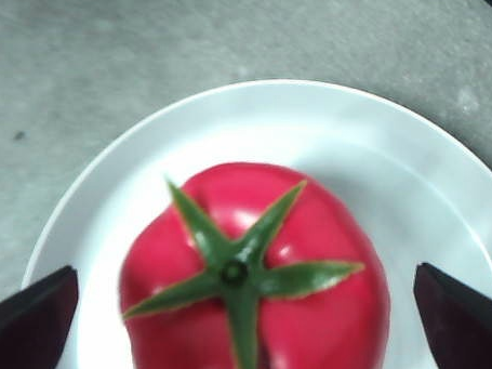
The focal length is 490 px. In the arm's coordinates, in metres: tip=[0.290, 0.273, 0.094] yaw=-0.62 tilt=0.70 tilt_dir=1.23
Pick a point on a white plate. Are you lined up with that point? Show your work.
White plate: at (431, 187)
Spot straight below the gripper: (250, 280)
Offset right in the picture ≈ 0.054 m
Offset up in the picture ≈ 0.036 m
Picture right, in the arm's axes = (cos(yaw), sin(yaw)) = (cos(-0.62), sin(-0.62)) = (0.814, -0.581)
Picture up, in the arm's axes = (-sin(yaw), cos(yaw)) = (0.581, 0.814)
Move = offset right × picture right + offset up × picture up = 0.054 × (0.814, -0.581) + 0.036 × (0.581, 0.814) = (0.065, -0.002) m
New position = tip + move = (0.290, 0.273) + (0.065, -0.002) = (0.355, 0.271) m
Length of the move = √(0.065² + (-0.002)²) = 0.065 m
Lined up (within 0.02 m)? 0.065 ≥ 0.02, so no
